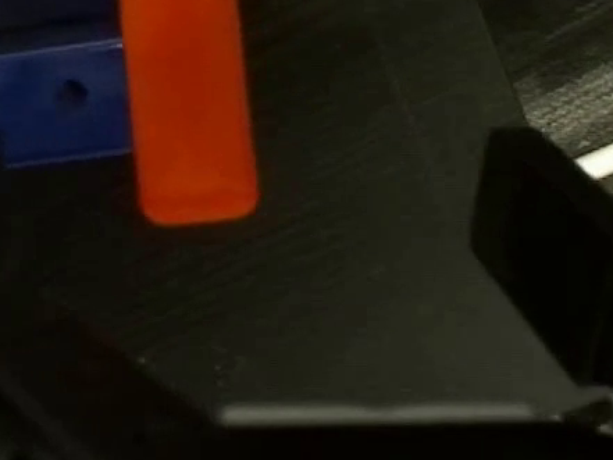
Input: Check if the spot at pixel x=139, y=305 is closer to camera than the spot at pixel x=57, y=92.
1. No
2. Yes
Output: 1
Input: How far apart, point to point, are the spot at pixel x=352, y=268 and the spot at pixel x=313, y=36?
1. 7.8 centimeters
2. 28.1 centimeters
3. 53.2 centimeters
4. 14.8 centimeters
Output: 1
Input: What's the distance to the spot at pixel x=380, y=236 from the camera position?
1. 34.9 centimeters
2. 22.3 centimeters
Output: 1
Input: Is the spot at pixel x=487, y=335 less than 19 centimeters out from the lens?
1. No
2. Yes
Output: 1
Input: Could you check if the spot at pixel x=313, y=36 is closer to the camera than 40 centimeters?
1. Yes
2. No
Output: 1
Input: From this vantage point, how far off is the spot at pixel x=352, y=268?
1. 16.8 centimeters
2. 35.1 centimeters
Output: 2
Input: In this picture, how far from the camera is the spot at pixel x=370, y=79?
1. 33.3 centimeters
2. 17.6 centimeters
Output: 1
